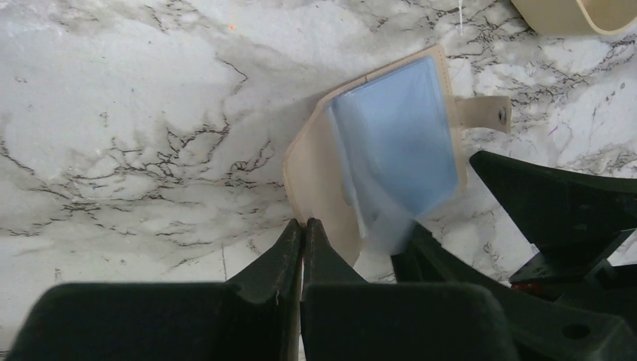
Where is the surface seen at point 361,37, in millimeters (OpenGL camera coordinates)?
(22, 83, -183)

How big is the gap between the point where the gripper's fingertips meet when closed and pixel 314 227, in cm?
2.1

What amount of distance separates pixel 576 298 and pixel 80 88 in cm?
24.0

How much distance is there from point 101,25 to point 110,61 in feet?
0.047

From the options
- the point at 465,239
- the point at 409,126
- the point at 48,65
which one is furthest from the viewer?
the point at 465,239

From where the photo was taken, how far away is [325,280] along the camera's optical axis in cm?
7.9

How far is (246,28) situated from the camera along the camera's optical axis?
159mm

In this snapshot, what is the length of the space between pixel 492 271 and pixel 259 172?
0.248 meters

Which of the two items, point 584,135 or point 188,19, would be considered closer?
point 188,19

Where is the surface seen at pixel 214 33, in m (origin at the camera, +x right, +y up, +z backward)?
(-0.051, 0.072, -0.155)

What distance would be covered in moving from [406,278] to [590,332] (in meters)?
0.094

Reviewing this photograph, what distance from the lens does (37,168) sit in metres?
0.147

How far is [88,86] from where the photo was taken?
5.66 inches

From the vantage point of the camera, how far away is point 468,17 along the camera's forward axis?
204 millimetres

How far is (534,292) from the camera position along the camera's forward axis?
18.6cm

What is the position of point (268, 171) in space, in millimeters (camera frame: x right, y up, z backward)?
(-31, 7, -190)

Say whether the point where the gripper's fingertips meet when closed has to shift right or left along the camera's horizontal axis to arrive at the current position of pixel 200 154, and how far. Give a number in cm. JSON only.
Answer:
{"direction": "left", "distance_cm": 5.7}

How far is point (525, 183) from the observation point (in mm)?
205

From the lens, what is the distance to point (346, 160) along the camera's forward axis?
0.197m

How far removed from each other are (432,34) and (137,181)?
18.8 cm

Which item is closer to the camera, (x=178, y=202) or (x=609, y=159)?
(x=178, y=202)

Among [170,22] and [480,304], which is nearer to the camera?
[480,304]

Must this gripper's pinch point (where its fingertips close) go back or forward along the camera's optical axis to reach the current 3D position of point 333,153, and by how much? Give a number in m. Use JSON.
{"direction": "forward", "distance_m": 0.035}

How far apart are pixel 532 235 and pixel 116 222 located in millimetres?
253

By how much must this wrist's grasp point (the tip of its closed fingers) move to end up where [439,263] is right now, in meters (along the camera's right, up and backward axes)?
(0.063, -0.018, -0.003)

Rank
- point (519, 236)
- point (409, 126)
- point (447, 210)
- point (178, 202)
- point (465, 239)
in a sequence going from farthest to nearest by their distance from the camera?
point (519, 236), point (465, 239), point (447, 210), point (409, 126), point (178, 202)

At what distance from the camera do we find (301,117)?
186mm
